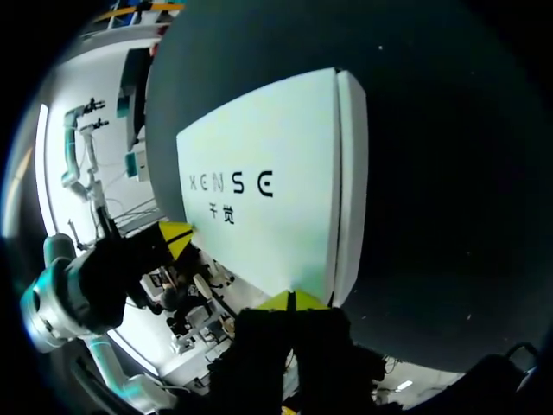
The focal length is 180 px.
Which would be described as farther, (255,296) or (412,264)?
(255,296)

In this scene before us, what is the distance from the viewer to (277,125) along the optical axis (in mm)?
88

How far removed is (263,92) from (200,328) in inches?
146.23

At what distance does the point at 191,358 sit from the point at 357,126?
4.61 metres

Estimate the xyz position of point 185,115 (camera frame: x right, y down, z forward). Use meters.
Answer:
(-0.172, -0.176, 0.227)

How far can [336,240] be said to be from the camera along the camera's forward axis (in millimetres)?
91

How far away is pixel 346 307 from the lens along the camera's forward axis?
0.513 feet

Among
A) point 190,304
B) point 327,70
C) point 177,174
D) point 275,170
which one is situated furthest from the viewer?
point 190,304

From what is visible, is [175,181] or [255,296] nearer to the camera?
[175,181]

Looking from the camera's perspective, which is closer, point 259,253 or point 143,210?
point 259,253

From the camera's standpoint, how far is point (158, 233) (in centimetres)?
16.6

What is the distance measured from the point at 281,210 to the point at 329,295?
60mm

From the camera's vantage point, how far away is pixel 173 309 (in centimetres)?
201.5

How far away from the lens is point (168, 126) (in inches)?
11.21

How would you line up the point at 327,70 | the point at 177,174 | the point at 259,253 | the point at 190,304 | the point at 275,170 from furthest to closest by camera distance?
the point at 190,304, the point at 177,174, the point at 259,253, the point at 275,170, the point at 327,70

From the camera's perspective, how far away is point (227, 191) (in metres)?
0.13

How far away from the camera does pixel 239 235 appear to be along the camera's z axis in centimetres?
13.6

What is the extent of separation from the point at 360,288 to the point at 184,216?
1.202 ft

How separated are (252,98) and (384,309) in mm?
193

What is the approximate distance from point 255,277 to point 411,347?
179 mm

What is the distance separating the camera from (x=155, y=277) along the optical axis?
250.8 cm

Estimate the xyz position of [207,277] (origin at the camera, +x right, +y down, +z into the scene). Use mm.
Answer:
(-1260, 866, 2525)

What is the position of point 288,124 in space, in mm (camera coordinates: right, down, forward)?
(0, -50, 84)
